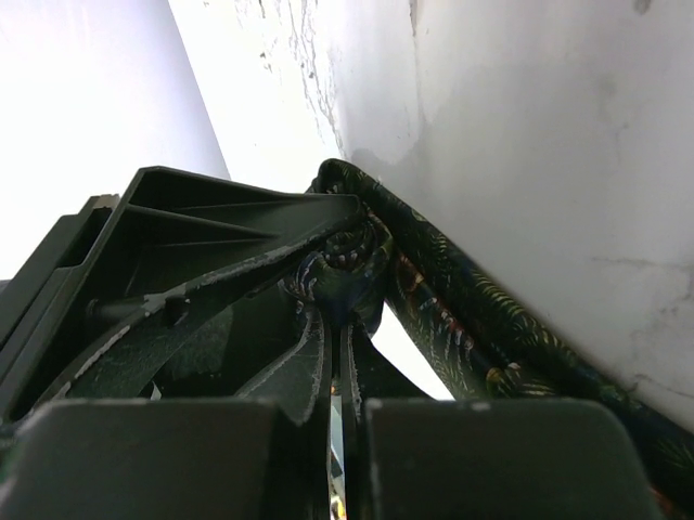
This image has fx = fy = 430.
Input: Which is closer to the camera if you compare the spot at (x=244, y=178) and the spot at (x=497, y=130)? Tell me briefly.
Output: It's the spot at (x=497, y=130).
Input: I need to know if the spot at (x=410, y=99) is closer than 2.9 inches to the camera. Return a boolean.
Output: False
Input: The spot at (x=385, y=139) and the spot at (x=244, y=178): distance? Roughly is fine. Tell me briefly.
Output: Straight line: 16 inches.
